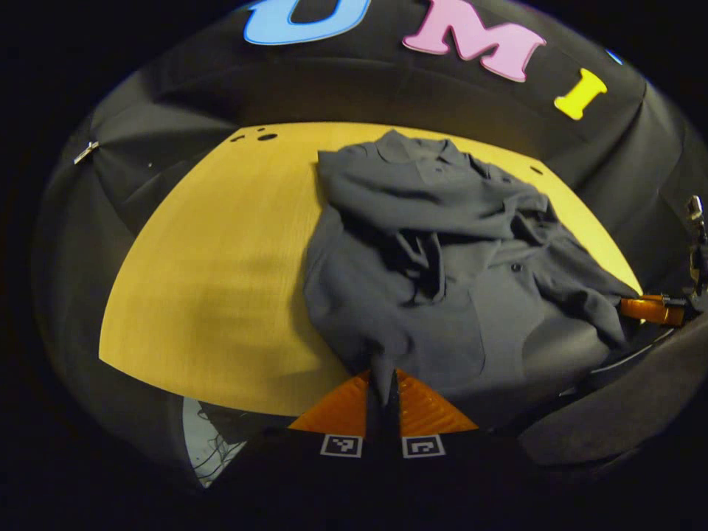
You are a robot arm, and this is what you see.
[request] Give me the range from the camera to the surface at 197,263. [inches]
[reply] 10.0
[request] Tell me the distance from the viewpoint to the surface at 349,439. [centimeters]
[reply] 6.2
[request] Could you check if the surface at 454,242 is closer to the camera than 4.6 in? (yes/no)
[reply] no
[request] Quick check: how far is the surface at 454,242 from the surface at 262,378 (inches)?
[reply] 10.0
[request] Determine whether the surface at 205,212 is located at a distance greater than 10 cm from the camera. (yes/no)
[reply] yes
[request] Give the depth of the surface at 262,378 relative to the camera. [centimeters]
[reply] 17.8
